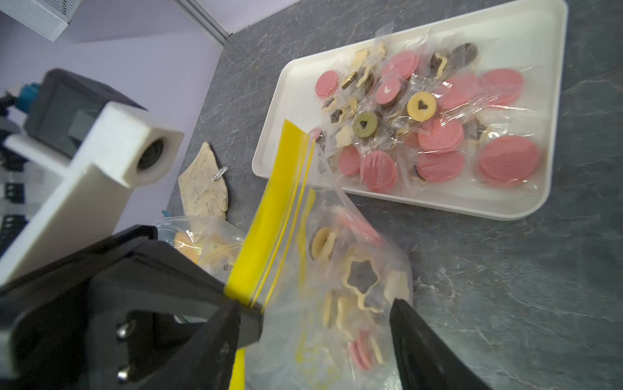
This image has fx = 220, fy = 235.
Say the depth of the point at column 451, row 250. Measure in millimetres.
228 mm
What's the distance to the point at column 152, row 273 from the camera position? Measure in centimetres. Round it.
11 cm
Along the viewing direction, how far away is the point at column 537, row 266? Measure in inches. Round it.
8 in
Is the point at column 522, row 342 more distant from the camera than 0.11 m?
Yes
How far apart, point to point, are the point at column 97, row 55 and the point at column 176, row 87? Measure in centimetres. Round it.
17 cm
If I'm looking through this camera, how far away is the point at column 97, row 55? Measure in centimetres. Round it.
52 cm
